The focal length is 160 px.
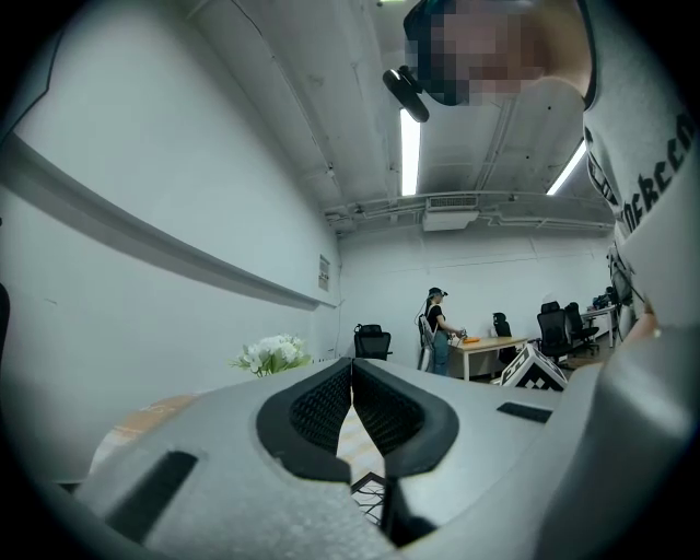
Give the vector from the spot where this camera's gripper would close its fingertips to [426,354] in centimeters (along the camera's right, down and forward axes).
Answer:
(111.2, 109.5, 205.2)

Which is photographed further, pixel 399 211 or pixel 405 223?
pixel 405 223

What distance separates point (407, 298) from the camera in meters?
2.930

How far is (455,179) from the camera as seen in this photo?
2382mm

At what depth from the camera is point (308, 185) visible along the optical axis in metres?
2.313

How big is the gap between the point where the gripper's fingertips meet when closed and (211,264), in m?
1.395

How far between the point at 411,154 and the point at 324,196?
5.002ft

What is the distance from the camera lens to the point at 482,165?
1978mm

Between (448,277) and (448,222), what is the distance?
1.017 meters

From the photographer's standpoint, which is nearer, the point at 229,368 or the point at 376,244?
the point at 229,368

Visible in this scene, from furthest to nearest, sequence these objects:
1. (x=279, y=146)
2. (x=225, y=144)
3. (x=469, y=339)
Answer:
(x=469, y=339) > (x=279, y=146) > (x=225, y=144)

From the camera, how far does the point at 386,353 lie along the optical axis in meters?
2.005

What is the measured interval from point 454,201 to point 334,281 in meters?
2.556

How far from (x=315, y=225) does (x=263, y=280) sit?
1395 mm

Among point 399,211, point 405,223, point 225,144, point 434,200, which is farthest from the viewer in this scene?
point 405,223

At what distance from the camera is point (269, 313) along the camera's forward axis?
5.249ft

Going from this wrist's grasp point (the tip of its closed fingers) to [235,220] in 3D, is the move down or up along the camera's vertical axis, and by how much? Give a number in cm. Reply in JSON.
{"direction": "up", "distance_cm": 49.1}

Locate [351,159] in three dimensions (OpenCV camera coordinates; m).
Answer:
(0.030, -1.693, 2.076)

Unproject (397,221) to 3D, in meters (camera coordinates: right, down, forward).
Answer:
(1.016, -1.175, 3.322)

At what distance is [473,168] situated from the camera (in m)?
2.102

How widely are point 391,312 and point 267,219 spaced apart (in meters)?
2.459

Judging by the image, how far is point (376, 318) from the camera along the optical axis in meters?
2.958

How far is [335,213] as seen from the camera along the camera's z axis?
9.538 feet

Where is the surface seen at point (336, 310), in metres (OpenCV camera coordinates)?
(-0.251, 0.633, 3.086)

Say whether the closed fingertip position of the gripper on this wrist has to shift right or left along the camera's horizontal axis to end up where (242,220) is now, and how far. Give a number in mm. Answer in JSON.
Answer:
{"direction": "left", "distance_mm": 874}

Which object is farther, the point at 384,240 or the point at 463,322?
the point at 384,240

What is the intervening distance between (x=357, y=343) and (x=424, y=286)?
1.675 meters
